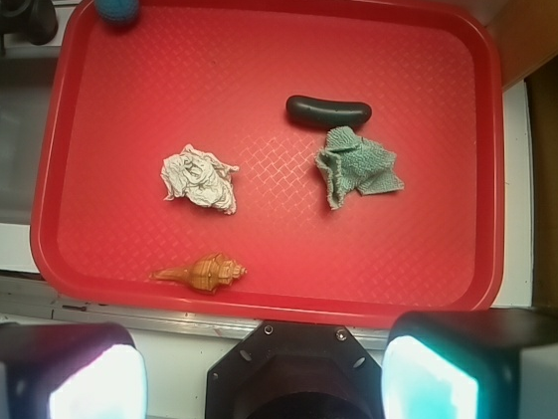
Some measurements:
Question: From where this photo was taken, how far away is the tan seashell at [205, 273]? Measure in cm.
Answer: 26.4

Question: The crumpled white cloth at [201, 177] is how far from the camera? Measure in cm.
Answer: 26.2

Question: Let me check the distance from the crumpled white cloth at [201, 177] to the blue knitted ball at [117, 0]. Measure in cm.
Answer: 18.9

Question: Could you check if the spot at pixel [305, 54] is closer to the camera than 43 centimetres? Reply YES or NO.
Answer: YES.

